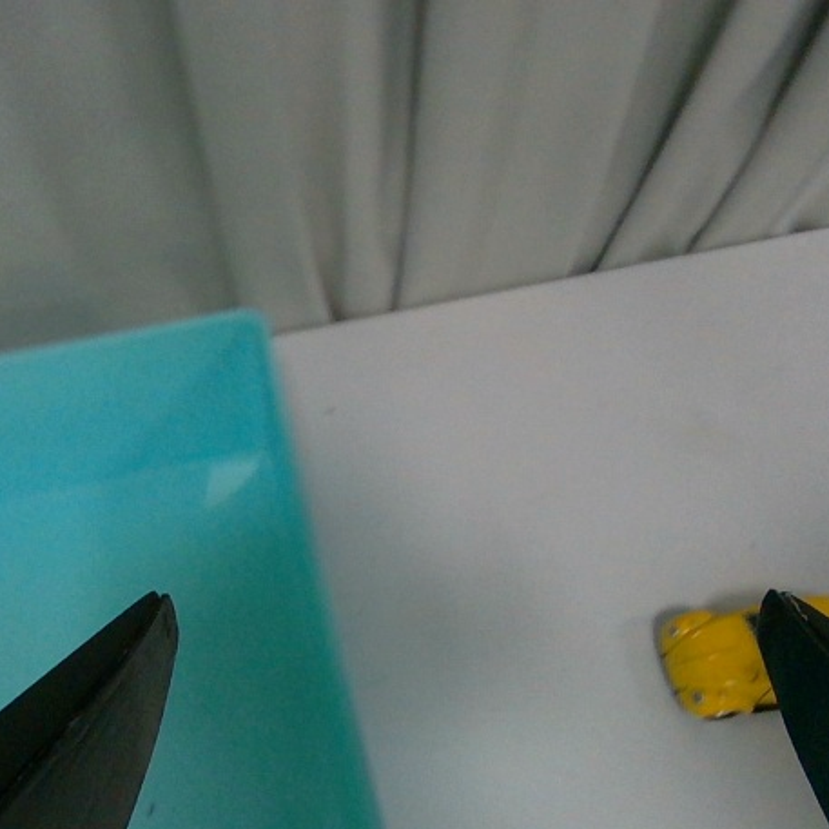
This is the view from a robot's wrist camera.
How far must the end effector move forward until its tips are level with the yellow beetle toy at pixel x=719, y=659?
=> Approximately 15.7 centimetres.
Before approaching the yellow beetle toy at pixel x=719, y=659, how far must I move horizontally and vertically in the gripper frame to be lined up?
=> The alignment correction needed for the yellow beetle toy at pixel x=719, y=659 in the tool frame is 14.0 centimetres right and 17.8 centimetres down.
